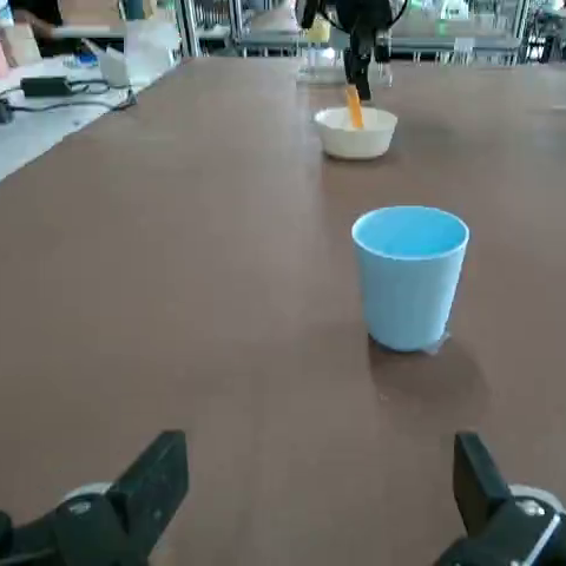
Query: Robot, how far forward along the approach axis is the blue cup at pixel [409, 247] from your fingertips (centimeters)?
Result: 18.0
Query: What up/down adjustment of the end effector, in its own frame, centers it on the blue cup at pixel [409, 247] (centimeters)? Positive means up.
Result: 5.9
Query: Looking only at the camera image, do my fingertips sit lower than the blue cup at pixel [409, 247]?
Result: yes
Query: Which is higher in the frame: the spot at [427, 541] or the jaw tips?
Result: the jaw tips
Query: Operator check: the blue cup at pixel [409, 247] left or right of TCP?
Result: right
